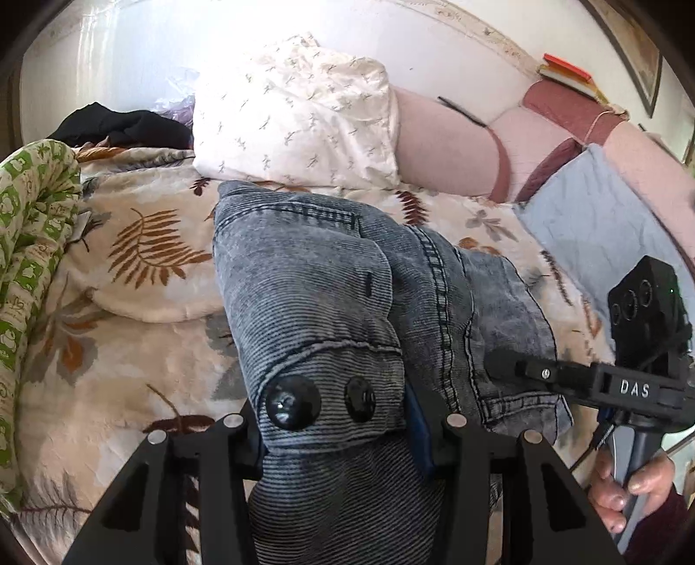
Looking through the camera, point (469,447) is about 6.0cm away.
In terms of distance to the camera, between point (449,228) and point (532,224) the larger belongs to point (532,224).
Point (460,153) is more remote from the camera than point (352,220) by 44.3cm.
